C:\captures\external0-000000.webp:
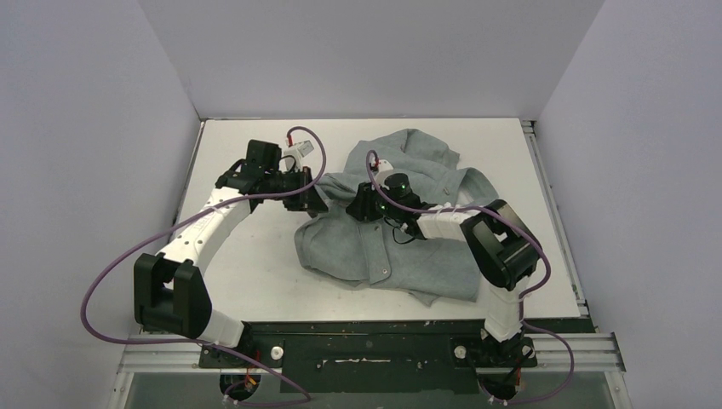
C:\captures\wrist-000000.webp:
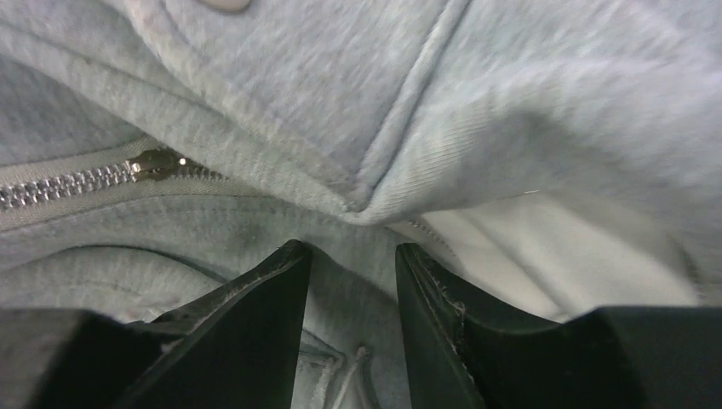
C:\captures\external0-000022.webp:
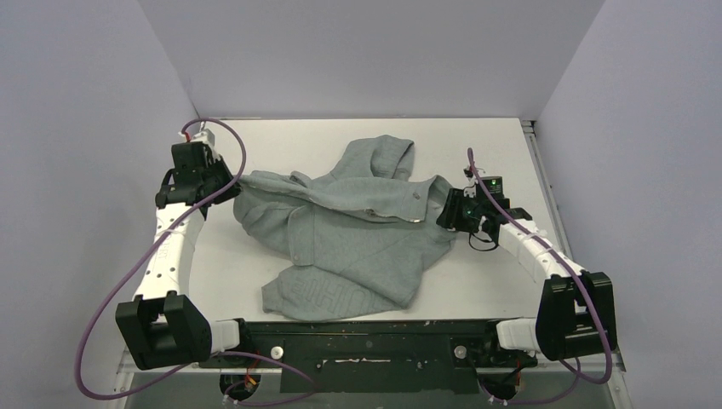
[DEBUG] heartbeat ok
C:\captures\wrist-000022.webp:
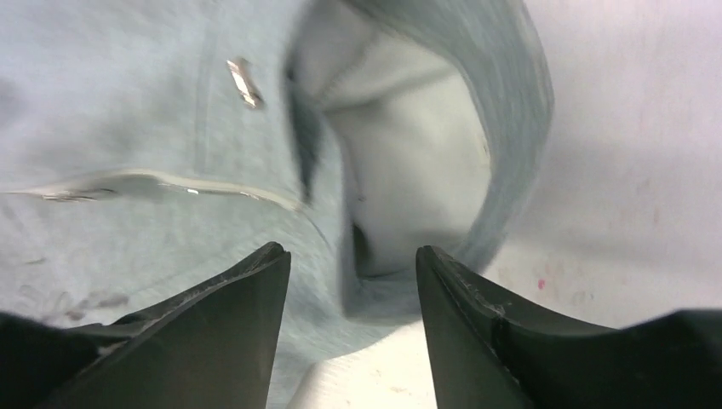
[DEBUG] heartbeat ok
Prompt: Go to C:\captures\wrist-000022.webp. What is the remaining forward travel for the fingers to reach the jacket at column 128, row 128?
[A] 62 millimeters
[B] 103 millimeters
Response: B

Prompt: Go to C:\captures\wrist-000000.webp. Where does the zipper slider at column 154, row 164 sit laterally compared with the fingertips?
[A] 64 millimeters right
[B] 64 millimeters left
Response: B

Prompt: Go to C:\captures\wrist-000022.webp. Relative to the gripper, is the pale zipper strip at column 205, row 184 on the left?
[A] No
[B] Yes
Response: B

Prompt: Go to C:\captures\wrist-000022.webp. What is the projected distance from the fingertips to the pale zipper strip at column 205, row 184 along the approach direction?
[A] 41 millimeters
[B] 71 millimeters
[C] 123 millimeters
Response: B

